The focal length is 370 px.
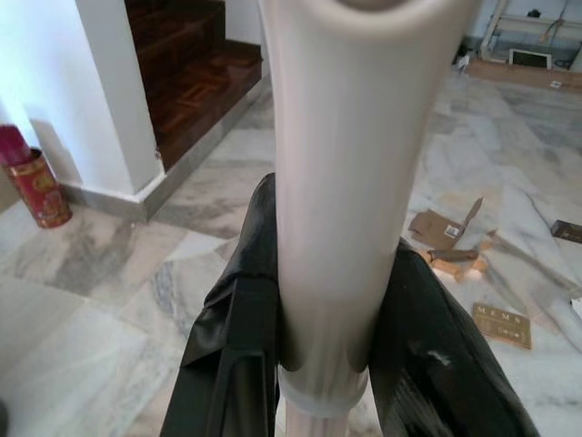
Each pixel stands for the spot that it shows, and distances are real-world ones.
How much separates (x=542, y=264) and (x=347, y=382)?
1.285m

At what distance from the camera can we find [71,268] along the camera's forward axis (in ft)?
3.350

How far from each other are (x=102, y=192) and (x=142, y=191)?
0.126 metres

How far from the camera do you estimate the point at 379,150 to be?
0.073m

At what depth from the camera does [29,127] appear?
1044mm

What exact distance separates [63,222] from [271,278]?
1287mm

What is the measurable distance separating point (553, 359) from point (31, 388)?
1.232 m

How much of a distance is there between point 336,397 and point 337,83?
7.2cm

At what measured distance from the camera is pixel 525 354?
0.903 meters

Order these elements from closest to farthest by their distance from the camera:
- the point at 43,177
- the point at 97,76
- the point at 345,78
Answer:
the point at 345,78, the point at 97,76, the point at 43,177

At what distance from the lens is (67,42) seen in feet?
2.718

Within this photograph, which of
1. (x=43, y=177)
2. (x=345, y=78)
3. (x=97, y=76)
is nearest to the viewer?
(x=345, y=78)

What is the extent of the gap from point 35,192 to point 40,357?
1.530 feet

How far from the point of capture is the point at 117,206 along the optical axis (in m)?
1.144

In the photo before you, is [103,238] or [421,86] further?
[103,238]

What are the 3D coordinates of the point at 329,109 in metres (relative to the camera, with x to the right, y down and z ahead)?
(0.007, -0.021, 0.069)

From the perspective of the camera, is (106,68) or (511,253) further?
(511,253)

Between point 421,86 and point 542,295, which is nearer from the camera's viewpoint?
point 421,86

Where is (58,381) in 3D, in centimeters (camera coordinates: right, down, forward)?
(-53.1, 35.8, 81.9)

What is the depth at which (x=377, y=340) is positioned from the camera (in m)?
0.075

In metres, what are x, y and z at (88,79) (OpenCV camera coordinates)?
(-0.501, -0.349, 0.879)

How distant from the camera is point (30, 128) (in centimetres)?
104.6

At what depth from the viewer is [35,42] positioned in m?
0.848
